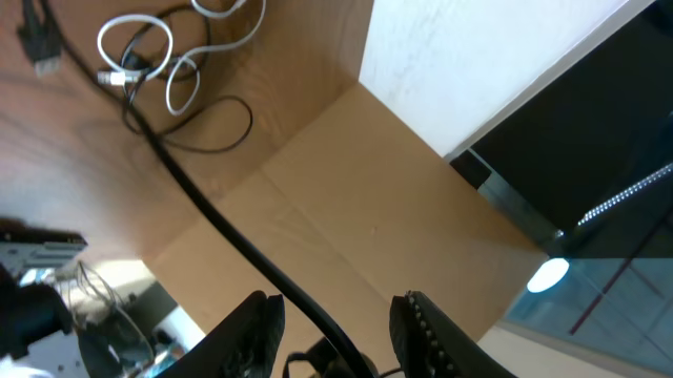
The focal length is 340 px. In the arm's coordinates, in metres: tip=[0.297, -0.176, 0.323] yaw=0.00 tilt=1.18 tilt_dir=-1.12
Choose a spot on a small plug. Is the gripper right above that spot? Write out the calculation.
Small plug: at (38, 32)
Spot straight below the gripper: above the picture
Error right in the picture ≈ -0.045 m
Error up in the picture ≈ -0.184 m
Picture right, in the arm's axes = (cos(yaw), sin(yaw)) = (cos(0.00), sin(0.00)) = (1.000, 0.000)
Picture up, in the arm's axes = (-sin(yaw), cos(yaw)) = (0.000, 1.000)
Move = error right × picture right + error up × picture up = -0.045 × (1.000, 0.000) + (-0.184) × (0.000, 1.000) = (-0.045, -0.184) m
Goal = tip + move = (0.297, -0.176) + (-0.045, -0.184) = (0.252, -0.360) m
Length of the move = √((-0.045)² + (-0.184)²) = 0.189 m
Lined up (within 0.02 m)? 0.189 ≥ 0.02, so no
